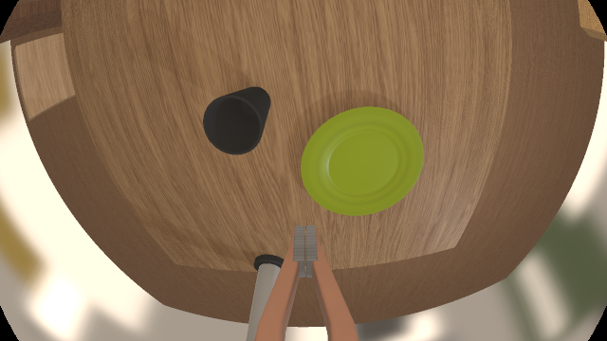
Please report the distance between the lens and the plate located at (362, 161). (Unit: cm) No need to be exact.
approx. 33 centimeters
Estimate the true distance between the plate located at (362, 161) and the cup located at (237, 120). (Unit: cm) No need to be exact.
approx. 21 centimeters
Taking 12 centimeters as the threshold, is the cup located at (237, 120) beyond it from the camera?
yes
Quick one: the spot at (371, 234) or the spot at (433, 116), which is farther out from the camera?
the spot at (371, 234)
